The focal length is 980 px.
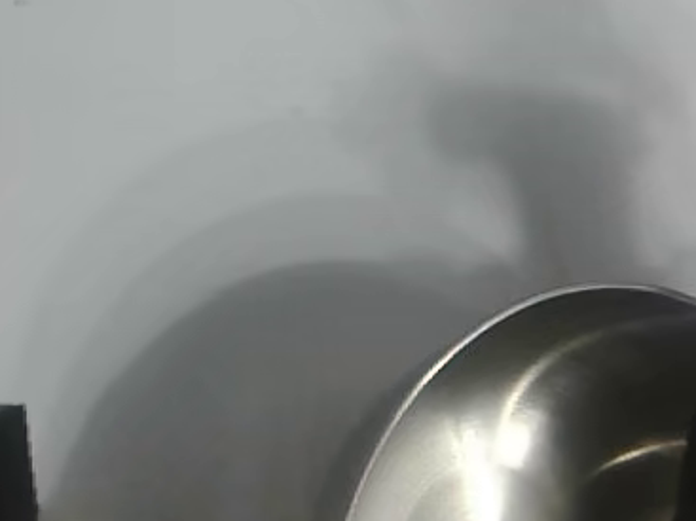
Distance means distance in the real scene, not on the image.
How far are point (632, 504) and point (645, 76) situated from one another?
20.4 centimetres

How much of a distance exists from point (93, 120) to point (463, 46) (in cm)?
16.5

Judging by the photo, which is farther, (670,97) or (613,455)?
(670,97)

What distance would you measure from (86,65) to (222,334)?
0.11m

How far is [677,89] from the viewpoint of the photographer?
0.47 metres

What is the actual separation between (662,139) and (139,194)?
0.25 meters

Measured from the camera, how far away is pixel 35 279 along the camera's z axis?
1.118 feet

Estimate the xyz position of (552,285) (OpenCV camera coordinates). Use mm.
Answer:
(88, 11, 421)

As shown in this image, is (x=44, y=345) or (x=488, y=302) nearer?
(x=44, y=345)

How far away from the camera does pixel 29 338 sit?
0.34 meters

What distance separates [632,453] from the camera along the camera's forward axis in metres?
0.37

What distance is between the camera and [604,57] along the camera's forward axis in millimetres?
455

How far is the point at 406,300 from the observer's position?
1.299ft

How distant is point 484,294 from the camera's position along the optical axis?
0.41 meters

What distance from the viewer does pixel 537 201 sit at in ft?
1.40

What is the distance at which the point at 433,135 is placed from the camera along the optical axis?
0.41 m

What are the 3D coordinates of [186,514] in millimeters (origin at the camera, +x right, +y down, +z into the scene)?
(-57, 90, 351)

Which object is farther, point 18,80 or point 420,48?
point 420,48

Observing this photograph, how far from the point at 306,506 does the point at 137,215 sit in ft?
0.41

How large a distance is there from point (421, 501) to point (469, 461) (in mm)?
24

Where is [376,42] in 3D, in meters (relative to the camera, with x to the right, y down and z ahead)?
(0.012, -0.091, 0.409)
